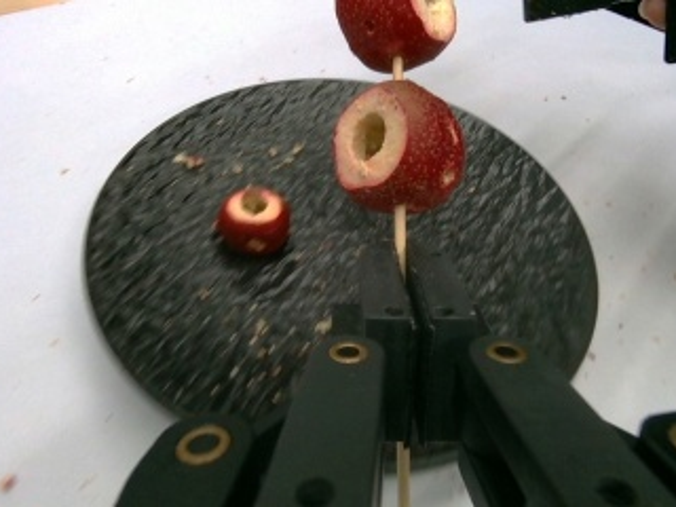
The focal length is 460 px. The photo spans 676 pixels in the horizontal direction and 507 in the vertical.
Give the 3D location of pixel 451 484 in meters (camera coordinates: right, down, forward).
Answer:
(0.038, 0.077, 0.150)

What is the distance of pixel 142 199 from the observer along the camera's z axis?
0.641 feet

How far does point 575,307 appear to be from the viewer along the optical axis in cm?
17.6

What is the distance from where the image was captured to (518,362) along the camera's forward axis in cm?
6.4

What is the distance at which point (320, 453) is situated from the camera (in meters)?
0.051

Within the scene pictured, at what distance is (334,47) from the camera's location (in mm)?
331

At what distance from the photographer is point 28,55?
289mm

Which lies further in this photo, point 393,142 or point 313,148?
point 313,148

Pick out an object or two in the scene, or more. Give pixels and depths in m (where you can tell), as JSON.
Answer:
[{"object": "top fruit", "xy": [396, 30], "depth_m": 0.096}, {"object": "thin wooden stick", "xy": [398, 227]}]

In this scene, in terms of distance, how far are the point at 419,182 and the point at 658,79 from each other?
0.372 m

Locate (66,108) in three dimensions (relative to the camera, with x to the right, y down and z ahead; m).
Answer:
(-0.151, -0.081, 0.260)

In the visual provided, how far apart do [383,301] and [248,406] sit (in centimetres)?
8.3

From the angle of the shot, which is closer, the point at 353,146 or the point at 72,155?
the point at 353,146

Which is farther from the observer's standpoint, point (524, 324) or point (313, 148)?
point (313, 148)

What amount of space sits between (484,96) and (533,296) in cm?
17.8

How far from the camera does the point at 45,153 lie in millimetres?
236

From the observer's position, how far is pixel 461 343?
0.072m

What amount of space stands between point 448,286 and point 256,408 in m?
0.088
